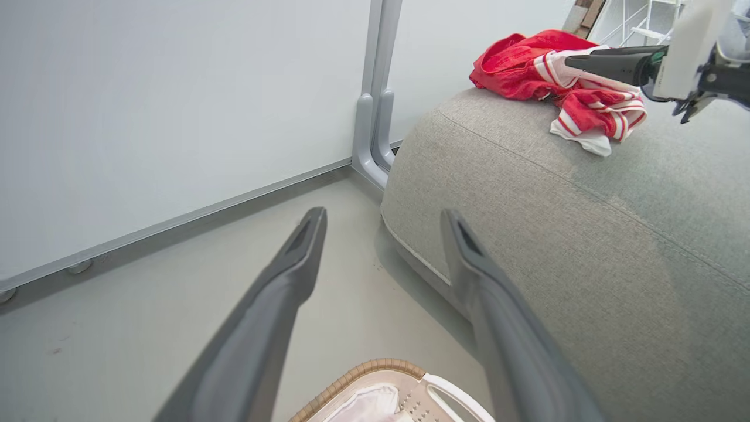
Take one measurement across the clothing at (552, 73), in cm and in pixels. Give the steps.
True span ≈ 20.9 cm
Edges: (500, 41), (637, 125)
Span in pixels = √((637 - 500)² + (125 - 41)²) = 161 px
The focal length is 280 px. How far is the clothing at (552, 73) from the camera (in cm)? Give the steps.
Distance = focal length × true span / span in pixels = 280 × 20.9 / 161 = 36.3 cm
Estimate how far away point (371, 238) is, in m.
0.653
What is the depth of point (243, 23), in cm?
40.8
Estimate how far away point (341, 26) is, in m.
0.508
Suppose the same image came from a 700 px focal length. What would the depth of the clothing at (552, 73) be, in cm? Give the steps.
Distance = focal length × true span / span in pixels = 700 × 20.9 / 161 = 90.9 cm
